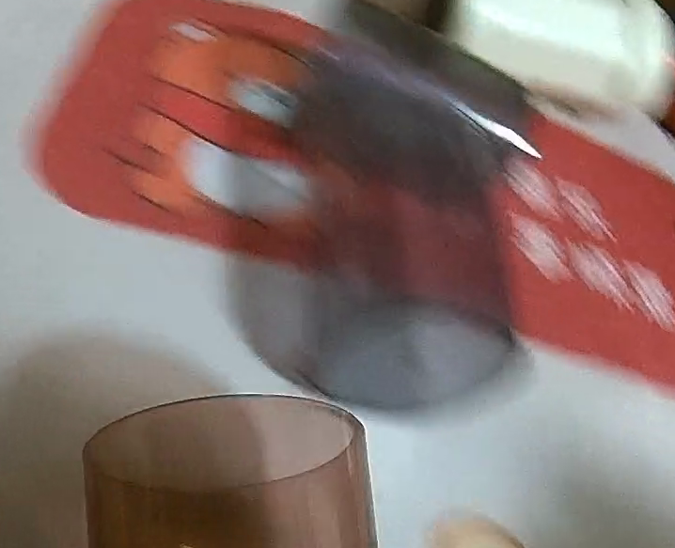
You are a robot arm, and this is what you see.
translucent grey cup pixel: (388, 238)
